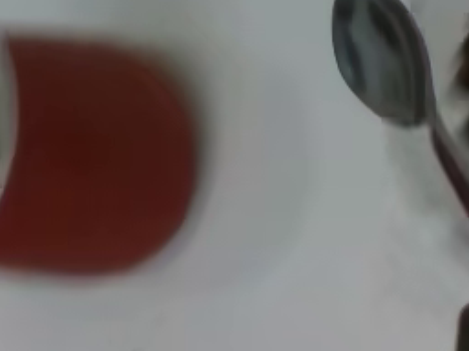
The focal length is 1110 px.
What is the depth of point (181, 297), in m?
0.428
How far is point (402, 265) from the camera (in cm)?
35.2
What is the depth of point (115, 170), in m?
0.400
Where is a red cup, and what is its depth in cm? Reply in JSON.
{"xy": [48, 154], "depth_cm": 37.8}
